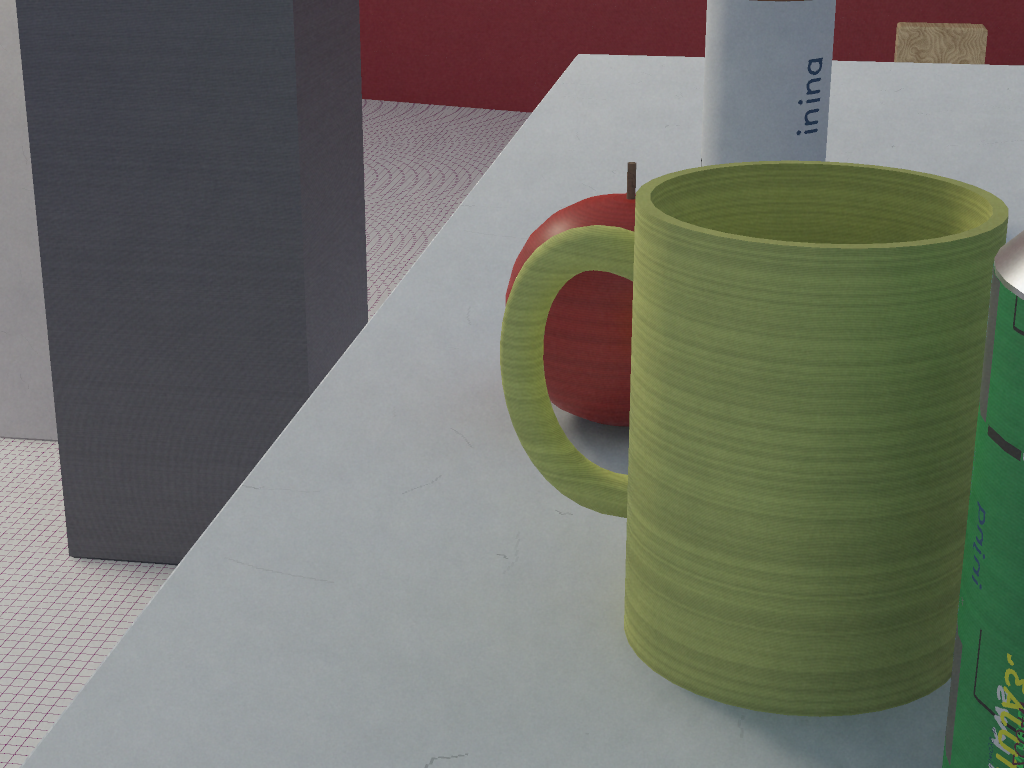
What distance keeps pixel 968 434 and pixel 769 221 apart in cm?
7.2

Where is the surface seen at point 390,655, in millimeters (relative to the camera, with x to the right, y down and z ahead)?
(-26, 58, 362)

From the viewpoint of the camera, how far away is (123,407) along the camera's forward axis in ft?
5.860

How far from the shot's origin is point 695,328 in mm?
323

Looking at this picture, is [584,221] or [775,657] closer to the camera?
[775,657]

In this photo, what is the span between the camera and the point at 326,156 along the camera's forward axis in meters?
1.763

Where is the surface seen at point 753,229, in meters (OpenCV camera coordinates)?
(0.054, -0.034, 0.377)

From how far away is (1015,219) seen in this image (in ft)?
2.354

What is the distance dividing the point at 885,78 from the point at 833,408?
2.548ft

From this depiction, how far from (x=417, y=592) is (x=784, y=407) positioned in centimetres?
11.1

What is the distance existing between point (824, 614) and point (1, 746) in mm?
1308

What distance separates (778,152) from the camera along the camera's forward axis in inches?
28.05

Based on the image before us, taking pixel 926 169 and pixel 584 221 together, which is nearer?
pixel 584 221

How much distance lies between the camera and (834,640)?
1.093ft

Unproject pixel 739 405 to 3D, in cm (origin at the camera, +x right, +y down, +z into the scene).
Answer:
(4.3, 0.4, 32.2)

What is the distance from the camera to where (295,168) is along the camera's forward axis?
166.7cm

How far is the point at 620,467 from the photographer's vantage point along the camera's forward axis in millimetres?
460

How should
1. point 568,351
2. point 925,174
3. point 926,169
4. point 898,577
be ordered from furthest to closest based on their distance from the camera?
point 926,169 > point 568,351 > point 925,174 > point 898,577

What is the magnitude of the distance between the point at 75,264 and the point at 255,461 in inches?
10.82

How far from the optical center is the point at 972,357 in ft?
1.067

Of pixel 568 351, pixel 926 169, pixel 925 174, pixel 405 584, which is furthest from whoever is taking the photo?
pixel 926 169

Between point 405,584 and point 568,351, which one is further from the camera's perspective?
point 568,351

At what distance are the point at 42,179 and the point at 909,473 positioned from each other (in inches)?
59.50
